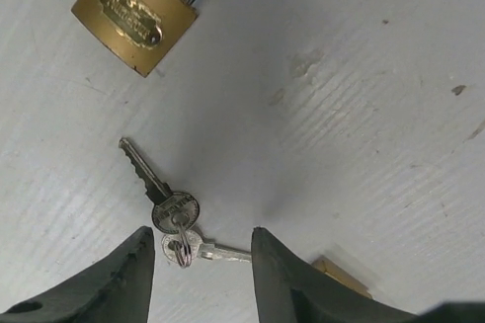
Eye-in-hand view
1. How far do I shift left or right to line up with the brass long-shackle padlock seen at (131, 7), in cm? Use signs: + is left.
2.1
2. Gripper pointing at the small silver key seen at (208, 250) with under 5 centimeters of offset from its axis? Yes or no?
yes
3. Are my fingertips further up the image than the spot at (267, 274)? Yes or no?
yes
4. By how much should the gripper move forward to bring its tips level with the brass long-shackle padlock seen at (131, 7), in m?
0.030
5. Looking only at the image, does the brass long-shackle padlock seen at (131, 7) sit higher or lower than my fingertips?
higher
